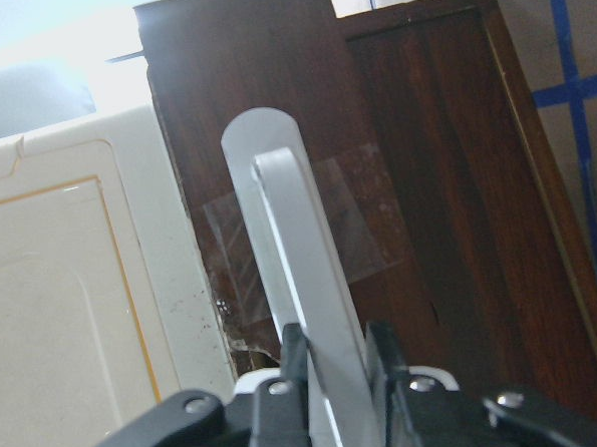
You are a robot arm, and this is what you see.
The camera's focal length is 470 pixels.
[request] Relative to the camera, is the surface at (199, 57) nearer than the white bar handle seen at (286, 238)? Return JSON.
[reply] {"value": false}
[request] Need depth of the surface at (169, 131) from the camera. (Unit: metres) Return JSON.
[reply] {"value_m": 0.193}
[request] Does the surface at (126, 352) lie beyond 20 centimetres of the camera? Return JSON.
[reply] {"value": true}
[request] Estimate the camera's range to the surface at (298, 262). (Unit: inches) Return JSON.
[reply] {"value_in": 5.8}
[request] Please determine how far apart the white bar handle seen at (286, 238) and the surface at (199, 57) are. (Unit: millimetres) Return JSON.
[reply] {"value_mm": 94}
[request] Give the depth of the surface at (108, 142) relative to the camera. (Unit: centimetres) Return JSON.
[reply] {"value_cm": 26.0}
